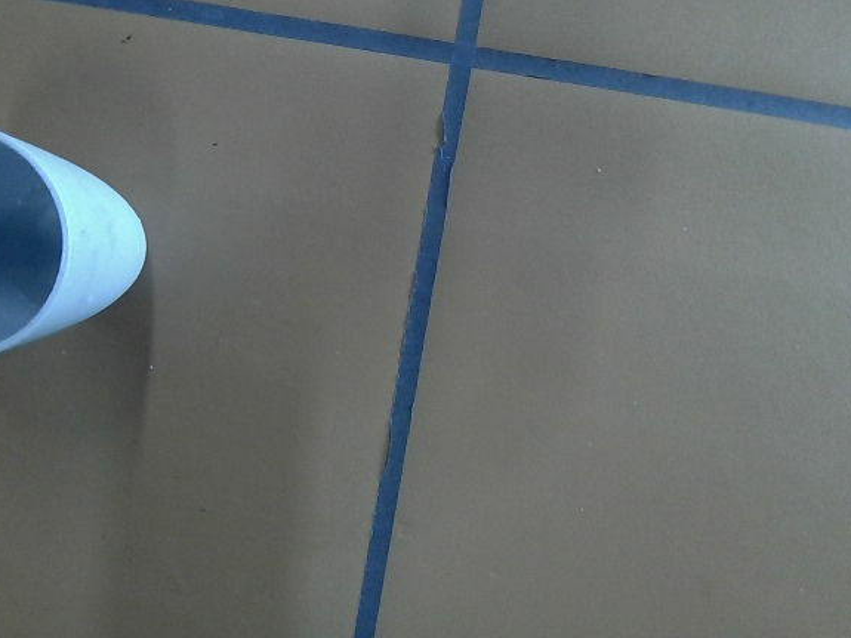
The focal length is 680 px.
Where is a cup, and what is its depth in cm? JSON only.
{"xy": [25, 244], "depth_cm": 32.0}
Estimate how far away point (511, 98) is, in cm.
32.5
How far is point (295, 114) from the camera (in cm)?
32.6
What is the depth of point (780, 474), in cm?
32.8
